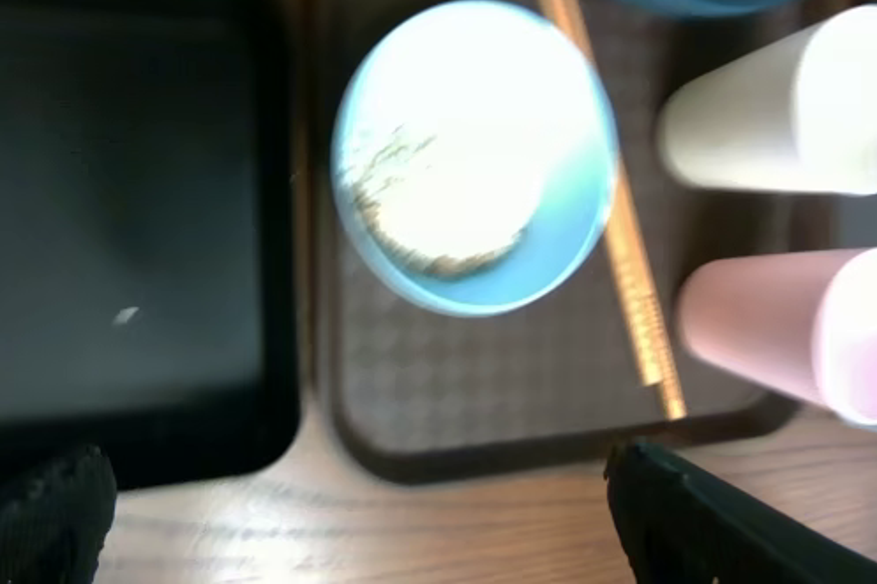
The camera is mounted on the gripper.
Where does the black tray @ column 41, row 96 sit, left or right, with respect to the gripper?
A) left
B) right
A
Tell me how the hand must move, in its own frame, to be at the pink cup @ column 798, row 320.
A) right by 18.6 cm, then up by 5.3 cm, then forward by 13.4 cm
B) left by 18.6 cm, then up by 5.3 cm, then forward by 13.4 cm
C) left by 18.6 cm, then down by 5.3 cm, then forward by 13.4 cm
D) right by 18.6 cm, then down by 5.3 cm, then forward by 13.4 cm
D
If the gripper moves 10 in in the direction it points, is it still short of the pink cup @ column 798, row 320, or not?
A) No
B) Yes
A
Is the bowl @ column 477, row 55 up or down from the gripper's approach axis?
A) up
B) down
A
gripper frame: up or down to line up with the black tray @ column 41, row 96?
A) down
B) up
B
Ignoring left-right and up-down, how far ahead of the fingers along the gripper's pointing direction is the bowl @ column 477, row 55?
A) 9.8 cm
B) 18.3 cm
B
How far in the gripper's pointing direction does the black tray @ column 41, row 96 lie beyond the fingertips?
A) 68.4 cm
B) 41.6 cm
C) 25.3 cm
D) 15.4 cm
D
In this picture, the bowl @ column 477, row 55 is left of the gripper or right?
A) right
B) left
A
